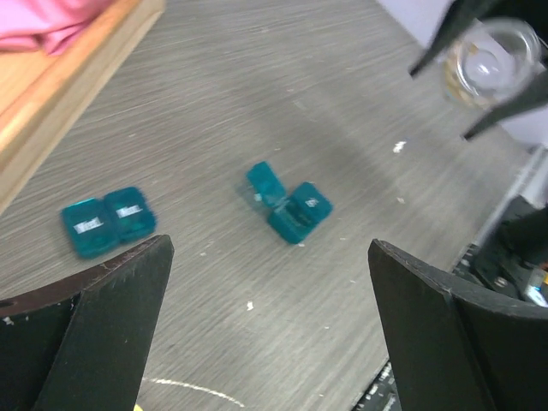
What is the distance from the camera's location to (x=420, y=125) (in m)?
0.50

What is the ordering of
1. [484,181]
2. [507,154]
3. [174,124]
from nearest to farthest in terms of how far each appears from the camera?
[174,124], [484,181], [507,154]

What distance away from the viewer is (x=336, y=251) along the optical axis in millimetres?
335

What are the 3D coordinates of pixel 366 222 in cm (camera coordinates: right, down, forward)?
(10.2, 1.7, 36.9)

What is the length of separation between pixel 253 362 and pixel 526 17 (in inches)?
12.08

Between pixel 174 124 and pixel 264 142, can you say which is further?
pixel 264 142

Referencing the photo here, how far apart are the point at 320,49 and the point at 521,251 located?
387mm

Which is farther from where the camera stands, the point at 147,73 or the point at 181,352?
the point at 147,73

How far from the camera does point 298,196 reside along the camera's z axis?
1.046 feet

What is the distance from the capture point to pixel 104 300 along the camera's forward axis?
90 millimetres

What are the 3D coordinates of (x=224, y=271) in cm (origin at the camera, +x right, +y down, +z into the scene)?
(-4.2, 5.4, 28.3)

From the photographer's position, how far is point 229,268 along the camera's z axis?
0.937 feet

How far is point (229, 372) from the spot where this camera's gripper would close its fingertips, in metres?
0.15

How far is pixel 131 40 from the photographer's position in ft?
1.14

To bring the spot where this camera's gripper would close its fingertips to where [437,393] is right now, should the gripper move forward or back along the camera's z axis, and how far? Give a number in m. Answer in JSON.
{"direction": "back", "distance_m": 0.061}

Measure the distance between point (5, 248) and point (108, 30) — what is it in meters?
0.20

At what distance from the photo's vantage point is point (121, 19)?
0.31 meters

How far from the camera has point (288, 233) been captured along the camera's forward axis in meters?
0.31

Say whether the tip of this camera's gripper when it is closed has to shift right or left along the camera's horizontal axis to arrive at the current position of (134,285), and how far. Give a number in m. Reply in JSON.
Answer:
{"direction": "left", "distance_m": 0.044}

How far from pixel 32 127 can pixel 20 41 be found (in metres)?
0.12

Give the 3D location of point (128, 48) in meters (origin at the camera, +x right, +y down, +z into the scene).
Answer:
(-0.152, -0.166, 0.348)

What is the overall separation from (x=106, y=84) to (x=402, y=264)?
0.33 m

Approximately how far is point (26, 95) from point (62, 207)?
0.08 metres

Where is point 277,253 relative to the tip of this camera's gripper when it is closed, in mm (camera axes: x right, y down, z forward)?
(6, 26, 160)

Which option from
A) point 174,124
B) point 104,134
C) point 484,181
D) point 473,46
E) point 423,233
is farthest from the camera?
point 484,181

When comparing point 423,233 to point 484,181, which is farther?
point 484,181

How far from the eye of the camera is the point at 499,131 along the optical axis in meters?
0.60
